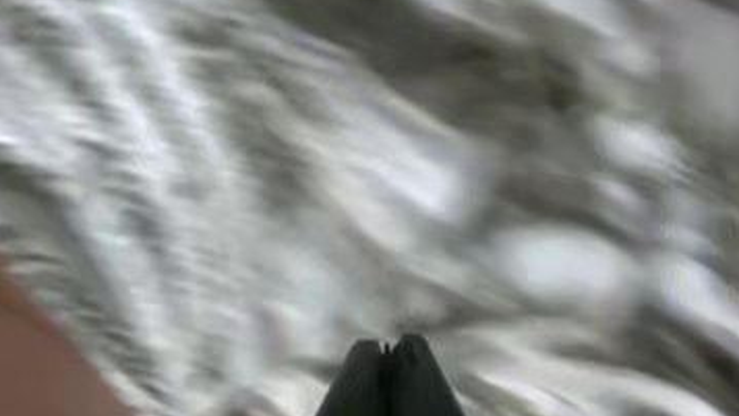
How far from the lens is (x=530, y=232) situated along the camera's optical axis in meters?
0.21

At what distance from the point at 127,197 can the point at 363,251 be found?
0.10 meters

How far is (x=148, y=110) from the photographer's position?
0.849 ft

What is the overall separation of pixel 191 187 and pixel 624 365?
6.38 inches

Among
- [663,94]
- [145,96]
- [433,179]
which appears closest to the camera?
[663,94]

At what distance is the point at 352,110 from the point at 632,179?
93mm

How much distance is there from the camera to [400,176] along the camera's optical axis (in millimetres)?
225

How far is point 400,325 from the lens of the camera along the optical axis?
230 mm

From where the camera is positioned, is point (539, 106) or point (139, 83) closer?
point (539, 106)

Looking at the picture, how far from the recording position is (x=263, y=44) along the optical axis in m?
0.24

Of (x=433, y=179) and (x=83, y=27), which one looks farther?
(x=83, y=27)

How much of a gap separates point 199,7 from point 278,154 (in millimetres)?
63

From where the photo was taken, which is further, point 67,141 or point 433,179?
point 67,141

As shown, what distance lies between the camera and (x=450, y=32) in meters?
0.21

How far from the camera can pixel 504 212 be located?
0.21m

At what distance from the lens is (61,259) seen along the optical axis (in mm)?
286

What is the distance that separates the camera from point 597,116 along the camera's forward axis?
0.20m

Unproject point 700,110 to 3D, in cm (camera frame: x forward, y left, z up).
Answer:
(18.7, -9.5, 2.8)

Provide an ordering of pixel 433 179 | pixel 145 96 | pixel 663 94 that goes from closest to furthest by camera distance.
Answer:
pixel 663 94 → pixel 433 179 → pixel 145 96

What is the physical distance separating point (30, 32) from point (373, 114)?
15.6 cm

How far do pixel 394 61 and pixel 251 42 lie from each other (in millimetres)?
55

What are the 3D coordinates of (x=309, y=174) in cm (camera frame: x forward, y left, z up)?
(23.7, 2.1, 1.2)

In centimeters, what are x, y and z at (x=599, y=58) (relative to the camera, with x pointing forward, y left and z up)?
(19.4, -6.8, 4.4)
